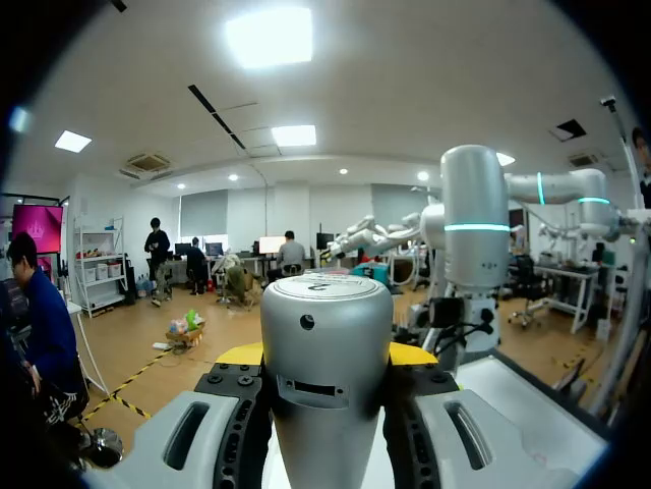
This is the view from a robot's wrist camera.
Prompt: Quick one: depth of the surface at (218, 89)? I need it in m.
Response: 1.44 m

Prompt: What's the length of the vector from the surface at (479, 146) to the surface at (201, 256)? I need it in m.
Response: 5.04 m

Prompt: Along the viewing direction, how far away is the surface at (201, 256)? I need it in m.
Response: 4.20 m

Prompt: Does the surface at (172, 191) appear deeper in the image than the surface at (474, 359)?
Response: yes

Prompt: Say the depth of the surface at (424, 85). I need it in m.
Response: 1.52 m

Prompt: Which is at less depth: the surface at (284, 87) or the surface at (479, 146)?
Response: the surface at (479, 146)

